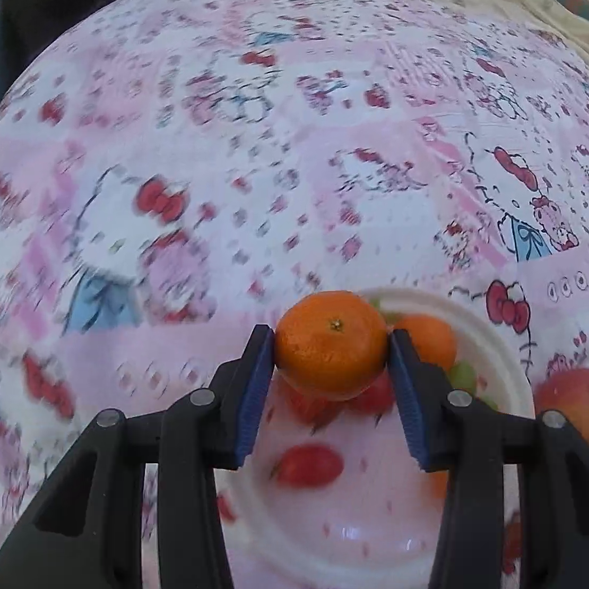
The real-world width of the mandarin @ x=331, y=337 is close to 1.6 in.
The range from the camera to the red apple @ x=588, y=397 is 5.7 in.
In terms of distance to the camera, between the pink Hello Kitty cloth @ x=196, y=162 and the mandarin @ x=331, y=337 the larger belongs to the pink Hello Kitty cloth.
